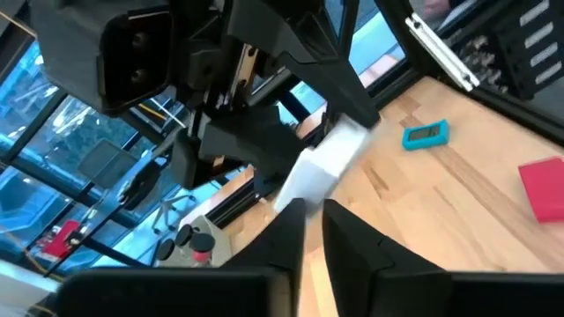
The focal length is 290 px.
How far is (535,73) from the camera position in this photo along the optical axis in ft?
1.73

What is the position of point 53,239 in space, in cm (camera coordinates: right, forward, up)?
(-184.1, 224.7, -62.0)

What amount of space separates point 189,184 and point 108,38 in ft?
0.34

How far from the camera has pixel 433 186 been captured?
376mm

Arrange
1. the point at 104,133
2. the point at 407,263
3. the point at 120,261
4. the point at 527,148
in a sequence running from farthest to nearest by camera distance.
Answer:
the point at 104,133
the point at 120,261
the point at 527,148
the point at 407,263

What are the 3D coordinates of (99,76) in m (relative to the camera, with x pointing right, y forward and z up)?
(-0.077, 0.117, 0.035)

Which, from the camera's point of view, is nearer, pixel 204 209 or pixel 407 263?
pixel 407 263

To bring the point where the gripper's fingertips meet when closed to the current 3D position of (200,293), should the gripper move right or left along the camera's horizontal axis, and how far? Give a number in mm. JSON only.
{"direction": "left", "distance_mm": 21}

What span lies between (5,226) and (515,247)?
16.464 ft

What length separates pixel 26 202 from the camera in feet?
11.38

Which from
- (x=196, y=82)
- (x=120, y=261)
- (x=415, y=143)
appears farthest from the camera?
(x=120, y=261)

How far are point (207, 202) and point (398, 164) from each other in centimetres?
58.3

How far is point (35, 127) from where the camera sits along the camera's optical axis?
306.6cm

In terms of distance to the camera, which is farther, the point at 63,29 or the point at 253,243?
the point at 63,29

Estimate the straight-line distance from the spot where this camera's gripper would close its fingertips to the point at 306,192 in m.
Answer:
0.007

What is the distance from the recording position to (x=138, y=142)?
132.55 inches

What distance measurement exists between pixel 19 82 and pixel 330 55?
3884 mm

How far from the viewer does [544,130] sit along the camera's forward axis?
1.056 feet

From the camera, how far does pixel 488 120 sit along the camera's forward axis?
38.3 centimetres

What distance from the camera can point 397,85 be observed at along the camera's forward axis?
54.4cm

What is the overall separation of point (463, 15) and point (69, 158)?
13.047ft

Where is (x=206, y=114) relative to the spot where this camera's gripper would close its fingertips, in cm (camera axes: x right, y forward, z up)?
(-5.6, 5.9, 4.7)

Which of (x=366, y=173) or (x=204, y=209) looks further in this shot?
(x=204, y=209)

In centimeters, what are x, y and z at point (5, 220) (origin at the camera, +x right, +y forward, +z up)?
(-346.6, 351.7, -73.7)

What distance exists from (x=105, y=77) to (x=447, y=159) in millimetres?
402

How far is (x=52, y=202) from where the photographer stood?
3536 millimetres

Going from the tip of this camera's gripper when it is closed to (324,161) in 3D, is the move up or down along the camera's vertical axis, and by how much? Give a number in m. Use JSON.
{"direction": "up", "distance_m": 0.019}
